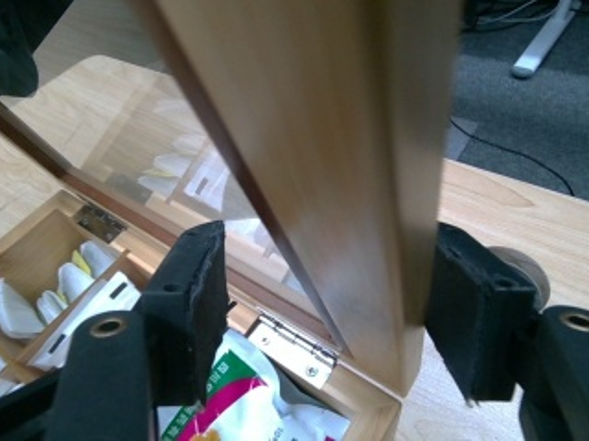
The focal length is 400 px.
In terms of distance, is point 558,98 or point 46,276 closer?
point 46,276

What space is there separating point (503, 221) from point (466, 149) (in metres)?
1.039

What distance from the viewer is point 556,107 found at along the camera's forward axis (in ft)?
4.165

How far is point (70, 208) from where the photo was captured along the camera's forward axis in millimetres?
235

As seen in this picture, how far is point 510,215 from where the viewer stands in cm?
27.3

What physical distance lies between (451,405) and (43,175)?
393 mm

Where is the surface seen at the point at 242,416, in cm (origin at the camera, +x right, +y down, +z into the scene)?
(-2.2, 8.0, 16.3)

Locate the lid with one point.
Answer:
[311, 138]

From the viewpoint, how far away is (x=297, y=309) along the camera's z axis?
6.39 inches

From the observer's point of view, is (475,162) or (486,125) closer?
(475,162)

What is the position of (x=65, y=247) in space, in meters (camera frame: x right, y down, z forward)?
(-0.145, 0.017, 0.249)

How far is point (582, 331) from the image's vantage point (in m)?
0.062

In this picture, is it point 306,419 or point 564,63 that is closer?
point 306,419

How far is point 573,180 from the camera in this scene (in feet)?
3.573

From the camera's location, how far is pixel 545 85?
1341 millimetres

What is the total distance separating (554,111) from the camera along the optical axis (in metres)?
1.259

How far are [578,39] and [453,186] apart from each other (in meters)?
1.614
